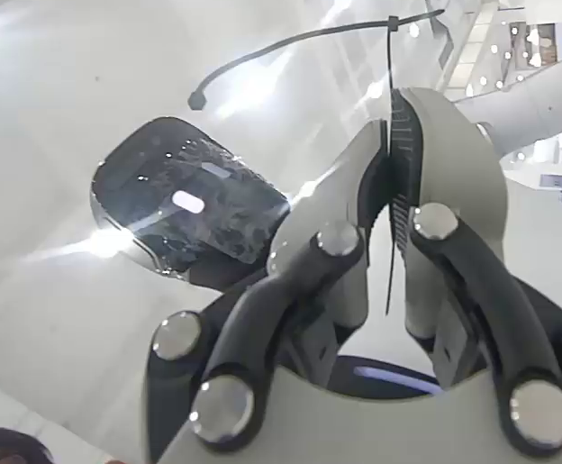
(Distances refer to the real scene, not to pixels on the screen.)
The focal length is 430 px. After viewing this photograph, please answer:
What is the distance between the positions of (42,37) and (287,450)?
184.89 inches

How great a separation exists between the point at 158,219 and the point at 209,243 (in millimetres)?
62

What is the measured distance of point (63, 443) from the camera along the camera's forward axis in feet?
16.440

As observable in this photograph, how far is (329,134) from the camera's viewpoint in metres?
5.026

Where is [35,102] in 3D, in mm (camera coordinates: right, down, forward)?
(-2184, -1144, 4117)

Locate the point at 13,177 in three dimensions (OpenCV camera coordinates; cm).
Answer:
(-241.1, -50.2, 437.3)

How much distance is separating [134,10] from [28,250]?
2482 millimetres

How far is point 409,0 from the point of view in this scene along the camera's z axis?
5.606 metres

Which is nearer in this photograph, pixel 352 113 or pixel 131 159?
pixel 131 159

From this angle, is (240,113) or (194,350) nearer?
(194,350)

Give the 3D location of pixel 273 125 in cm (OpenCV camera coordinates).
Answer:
(-5.3, -112.2, 467.1)

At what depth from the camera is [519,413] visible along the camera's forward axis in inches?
2.30

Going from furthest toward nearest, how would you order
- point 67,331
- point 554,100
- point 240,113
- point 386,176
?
point 67,331
point 240,113
point 554,100
point 386,176

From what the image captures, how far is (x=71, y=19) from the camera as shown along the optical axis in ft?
12.829

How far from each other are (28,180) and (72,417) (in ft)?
8.016

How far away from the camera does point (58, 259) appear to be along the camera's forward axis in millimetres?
4769

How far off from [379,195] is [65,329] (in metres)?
5.374

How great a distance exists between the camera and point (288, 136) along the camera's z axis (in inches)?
188.75

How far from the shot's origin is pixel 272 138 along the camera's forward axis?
4.720 m

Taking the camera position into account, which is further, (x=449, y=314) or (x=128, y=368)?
(x=128, y=368)

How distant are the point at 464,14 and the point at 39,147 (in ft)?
19.705

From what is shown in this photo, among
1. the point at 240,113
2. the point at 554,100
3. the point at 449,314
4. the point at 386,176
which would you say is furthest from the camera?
the point at 240,113

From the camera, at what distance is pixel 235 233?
0.522 m
